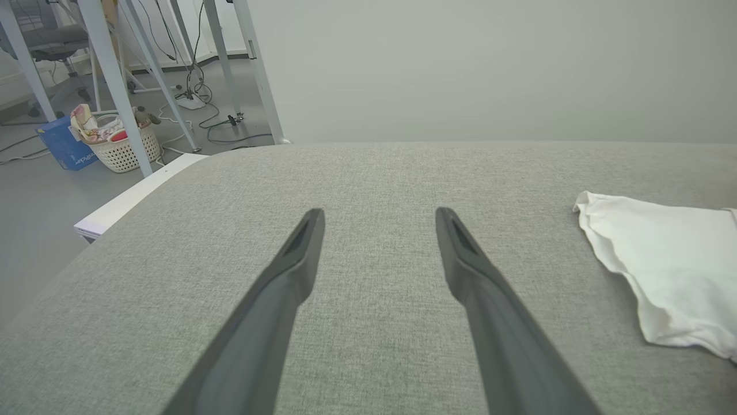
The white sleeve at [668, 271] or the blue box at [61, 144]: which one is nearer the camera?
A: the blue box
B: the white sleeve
B
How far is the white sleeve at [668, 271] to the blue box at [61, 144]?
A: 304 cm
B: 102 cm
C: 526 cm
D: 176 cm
D
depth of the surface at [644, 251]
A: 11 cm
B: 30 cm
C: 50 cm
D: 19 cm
D
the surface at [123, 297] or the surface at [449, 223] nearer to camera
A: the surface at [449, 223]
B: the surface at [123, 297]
A
